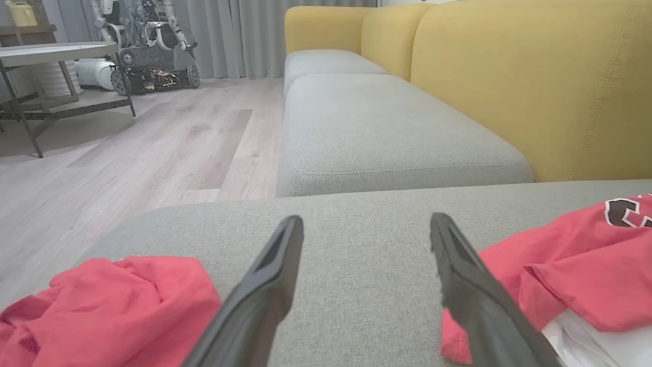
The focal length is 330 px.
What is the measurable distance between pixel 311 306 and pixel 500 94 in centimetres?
83.9

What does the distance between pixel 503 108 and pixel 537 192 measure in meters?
0.475

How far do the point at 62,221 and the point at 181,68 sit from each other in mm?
2347

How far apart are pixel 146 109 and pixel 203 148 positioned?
1.053 m

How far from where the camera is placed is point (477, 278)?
0.073 meters

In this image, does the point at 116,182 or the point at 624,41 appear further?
the point at 116,182

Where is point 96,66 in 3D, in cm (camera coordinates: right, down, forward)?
(-194.4, -99.7, 297.5)

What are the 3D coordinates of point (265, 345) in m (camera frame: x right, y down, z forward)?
(-0.014, 0.038, 0.076)

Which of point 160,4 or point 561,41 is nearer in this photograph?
point 561,41

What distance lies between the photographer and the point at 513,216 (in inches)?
15.33

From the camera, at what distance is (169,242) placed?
39.9 centimetres

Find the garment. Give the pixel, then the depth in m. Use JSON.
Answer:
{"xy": [604, 268], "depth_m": 0.217}

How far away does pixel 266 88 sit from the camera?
3113 millimetres

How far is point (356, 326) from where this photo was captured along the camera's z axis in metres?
0.262

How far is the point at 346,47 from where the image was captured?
2.727m

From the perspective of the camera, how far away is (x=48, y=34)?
248.8 cm

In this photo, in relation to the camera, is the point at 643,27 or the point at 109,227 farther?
the point at 109,227

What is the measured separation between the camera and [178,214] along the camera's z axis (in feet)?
1.522
